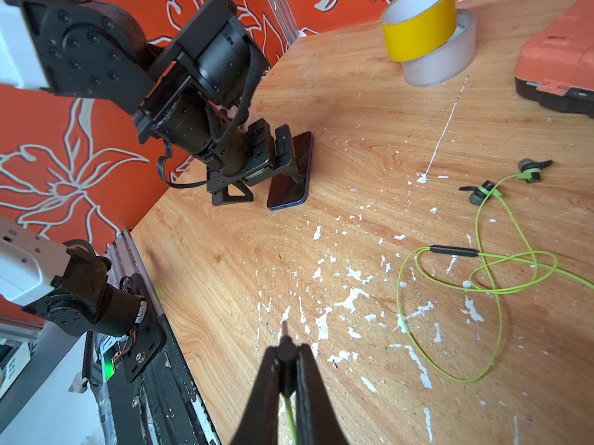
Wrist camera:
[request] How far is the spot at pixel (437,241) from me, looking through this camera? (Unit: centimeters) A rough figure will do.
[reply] Roughly 25 cm from the viewpoint.
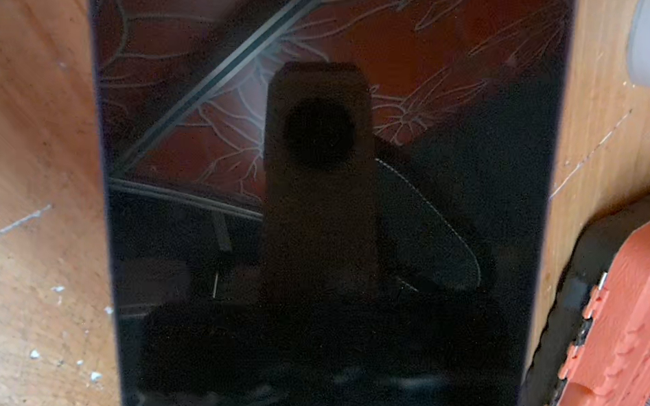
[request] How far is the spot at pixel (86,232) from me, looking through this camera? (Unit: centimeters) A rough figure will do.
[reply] Roughly 12 cm from the viewpoint.
